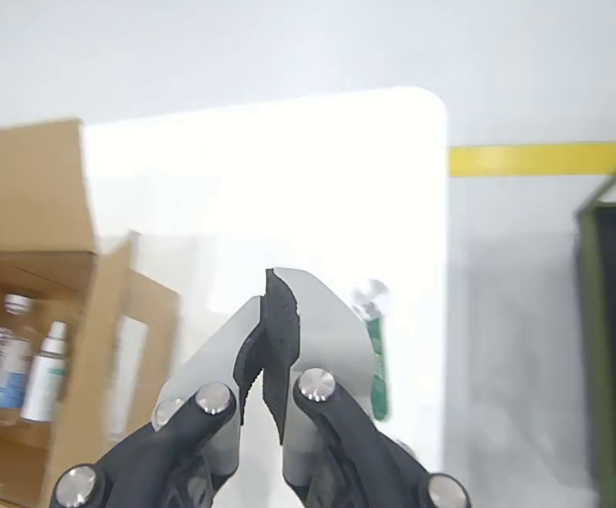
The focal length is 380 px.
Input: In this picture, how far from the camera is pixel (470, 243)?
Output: 41.6 in.
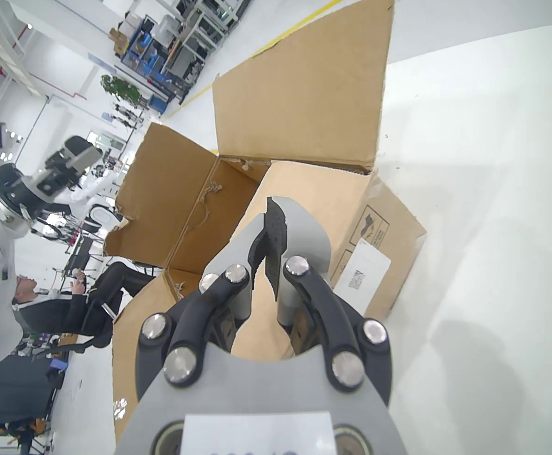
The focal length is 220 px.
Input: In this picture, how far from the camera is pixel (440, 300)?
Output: 9.4 in.
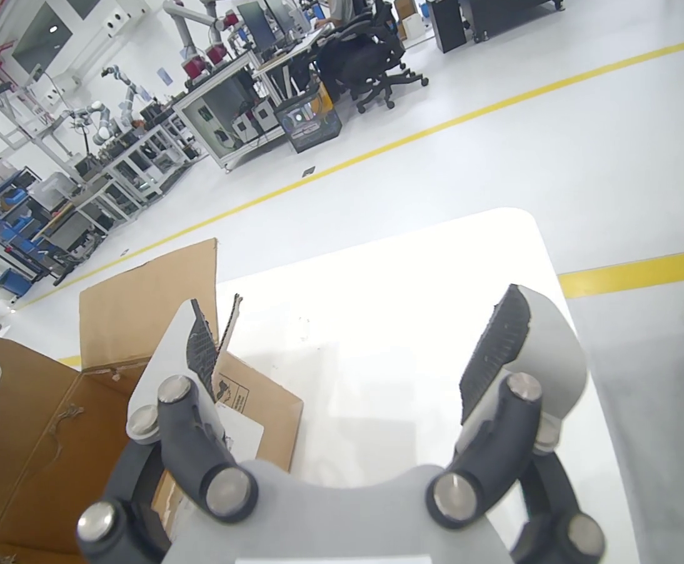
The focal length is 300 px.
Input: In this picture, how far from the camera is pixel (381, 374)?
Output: 14.8 in.
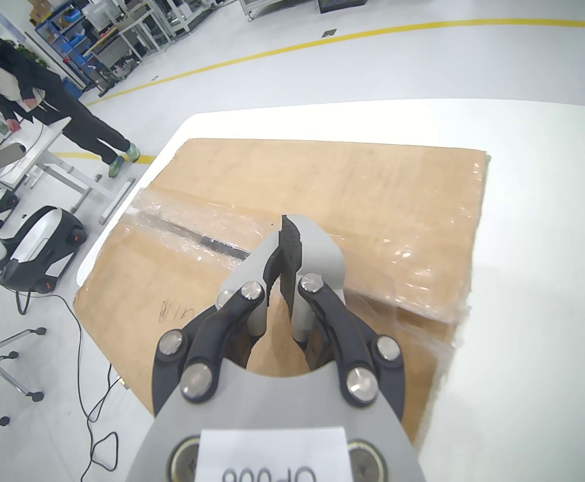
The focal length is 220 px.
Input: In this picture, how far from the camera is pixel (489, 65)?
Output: 42.5 in.
